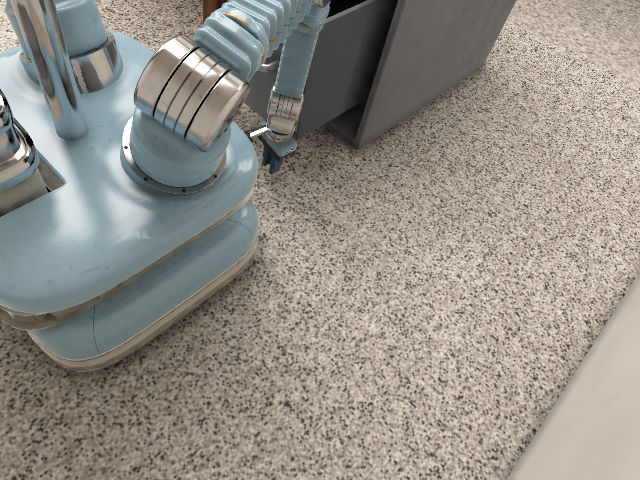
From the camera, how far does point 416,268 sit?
4.050ft

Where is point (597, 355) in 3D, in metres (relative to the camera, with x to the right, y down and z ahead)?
(0.610, 0.254, 1.099)

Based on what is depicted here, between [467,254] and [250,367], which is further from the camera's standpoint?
[467,254]

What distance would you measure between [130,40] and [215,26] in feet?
1.339

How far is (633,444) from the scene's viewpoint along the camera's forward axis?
659mm

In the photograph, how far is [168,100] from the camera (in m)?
0.610

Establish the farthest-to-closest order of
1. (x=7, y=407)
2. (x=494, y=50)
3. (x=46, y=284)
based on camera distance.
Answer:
(x=494, y=50) > (x=7, y=407) > (x=46, y=284)

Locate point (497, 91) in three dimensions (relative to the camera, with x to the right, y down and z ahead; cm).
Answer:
(60.8, -50.9, 171.2)

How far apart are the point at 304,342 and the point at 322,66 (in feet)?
2.018

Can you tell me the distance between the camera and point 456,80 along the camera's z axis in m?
1.668

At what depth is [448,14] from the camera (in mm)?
1270

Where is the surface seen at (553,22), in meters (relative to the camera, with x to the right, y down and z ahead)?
(0.958, -0.892, 2.050)

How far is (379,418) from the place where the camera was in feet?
3.310

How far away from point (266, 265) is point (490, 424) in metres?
0.593

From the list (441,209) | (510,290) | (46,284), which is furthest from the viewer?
(441,209)

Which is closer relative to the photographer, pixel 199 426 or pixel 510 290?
pixel 199 426

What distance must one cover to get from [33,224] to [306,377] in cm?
58.5

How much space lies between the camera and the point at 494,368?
1.116 m

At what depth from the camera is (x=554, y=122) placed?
166.7 centimetres

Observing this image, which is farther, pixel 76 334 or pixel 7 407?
pixel 7 407

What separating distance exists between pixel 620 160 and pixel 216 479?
4.994 ft

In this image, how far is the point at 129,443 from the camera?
906 millimetres

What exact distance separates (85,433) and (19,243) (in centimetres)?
41.0
